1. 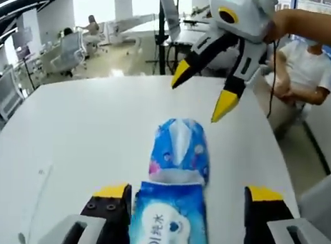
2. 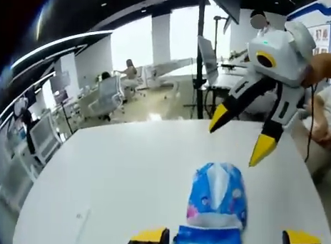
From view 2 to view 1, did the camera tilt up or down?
Down.

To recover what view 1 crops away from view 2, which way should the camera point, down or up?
Up.

